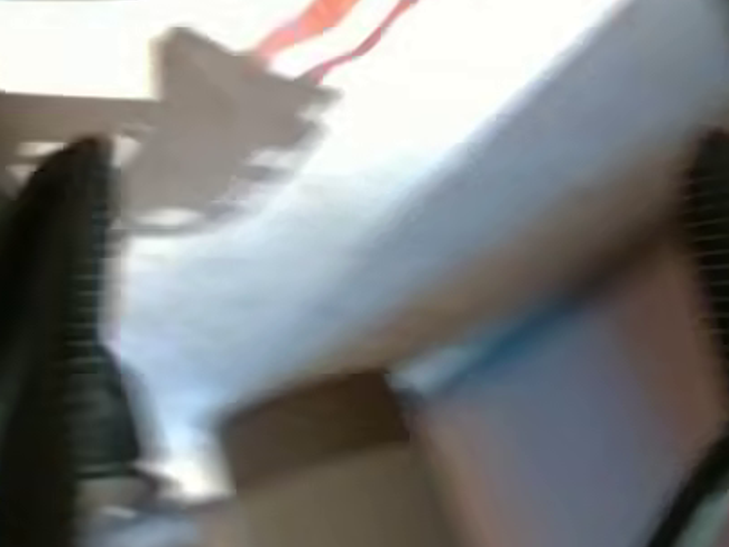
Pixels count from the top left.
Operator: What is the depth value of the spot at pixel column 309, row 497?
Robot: 144 cm
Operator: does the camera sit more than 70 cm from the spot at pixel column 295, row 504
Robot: yes
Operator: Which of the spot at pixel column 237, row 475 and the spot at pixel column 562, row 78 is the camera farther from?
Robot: the spot at pixel column 237, row 475
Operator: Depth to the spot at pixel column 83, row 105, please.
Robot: 68 cm
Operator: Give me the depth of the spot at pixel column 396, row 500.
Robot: 142 cm
